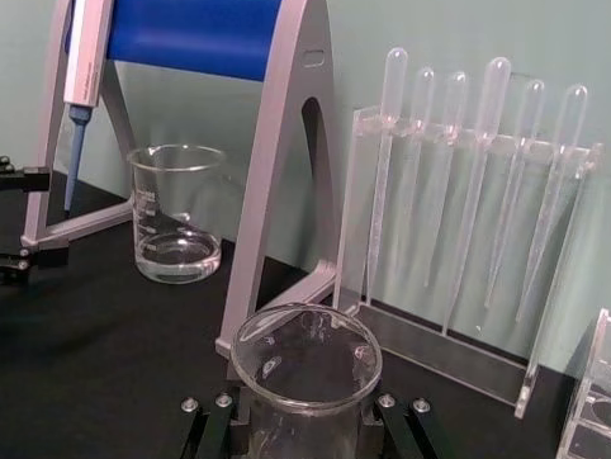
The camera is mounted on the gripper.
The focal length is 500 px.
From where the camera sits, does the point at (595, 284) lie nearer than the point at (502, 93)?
No
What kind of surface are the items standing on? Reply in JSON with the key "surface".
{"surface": "black tabletop"}
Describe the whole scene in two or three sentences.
A robot or hand-held gripper holds a clear, empty-looking beaker at the bottom of the view, above a black surface. Behind it are a stand with a blue panel holding a pipette with a blue tip, another beaker with some clear liquid in it, and a clear rack holding six transparent plastic droppers. A pale greenish wall fills the background.
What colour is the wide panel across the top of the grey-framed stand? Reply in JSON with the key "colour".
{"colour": "blue"}
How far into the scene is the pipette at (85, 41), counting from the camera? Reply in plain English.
The camera's distance to the pipette at (85, 41) comes out to 425mm.
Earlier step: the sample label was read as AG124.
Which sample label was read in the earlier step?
AG124
